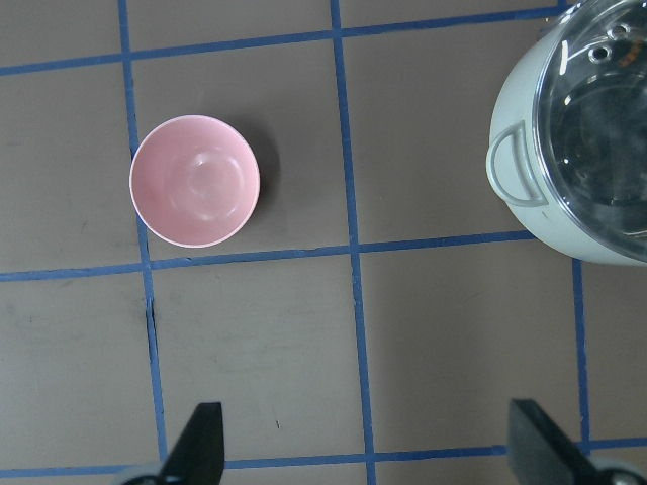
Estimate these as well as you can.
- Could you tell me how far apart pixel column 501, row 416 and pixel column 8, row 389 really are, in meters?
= 0.578
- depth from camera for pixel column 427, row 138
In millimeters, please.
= 517
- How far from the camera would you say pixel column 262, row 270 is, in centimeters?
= 53.3
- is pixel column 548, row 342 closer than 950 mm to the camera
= yes
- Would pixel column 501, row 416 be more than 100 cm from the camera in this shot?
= no
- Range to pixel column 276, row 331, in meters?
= 0.535
